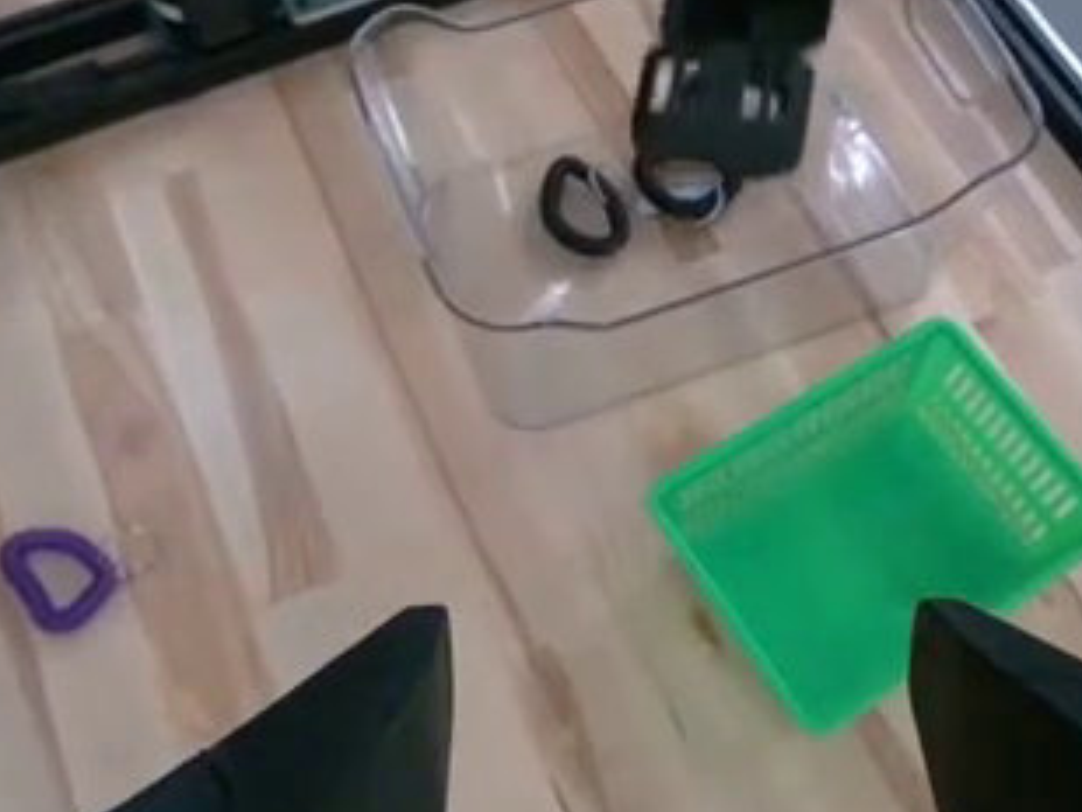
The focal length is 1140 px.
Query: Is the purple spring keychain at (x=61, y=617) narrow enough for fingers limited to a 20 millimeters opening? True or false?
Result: False
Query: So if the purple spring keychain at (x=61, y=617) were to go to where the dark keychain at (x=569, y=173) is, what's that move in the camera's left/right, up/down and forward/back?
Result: Right: 211 millimeters, up: 209 millimeters and forward: 88 millimeters
